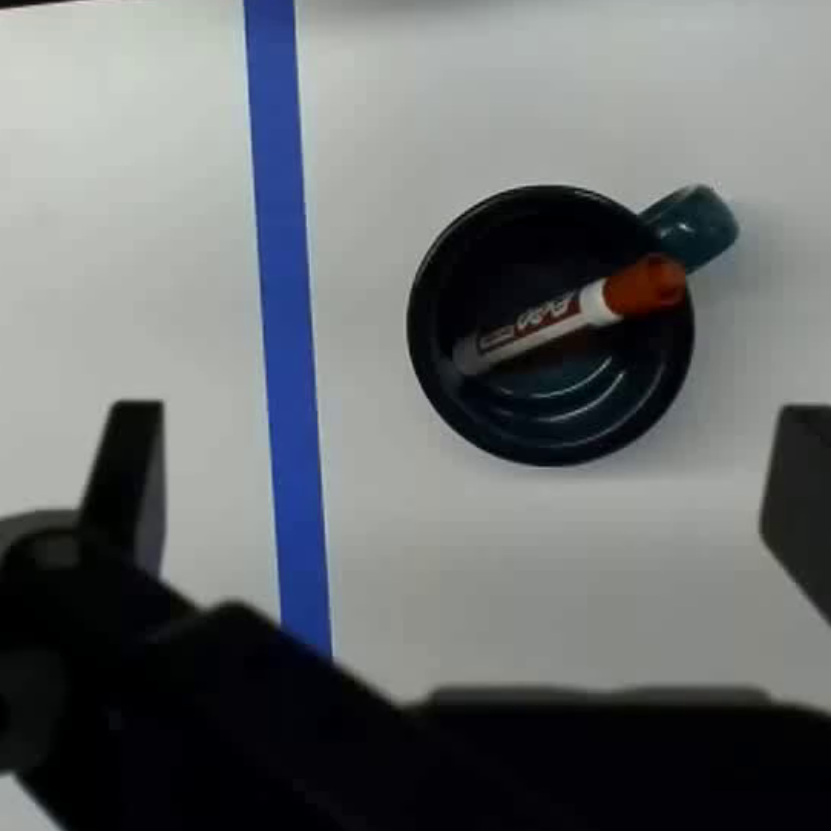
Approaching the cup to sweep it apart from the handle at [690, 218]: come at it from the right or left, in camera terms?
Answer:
right
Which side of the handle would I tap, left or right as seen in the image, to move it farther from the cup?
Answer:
left
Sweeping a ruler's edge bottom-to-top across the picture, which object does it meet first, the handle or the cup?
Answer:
the cup
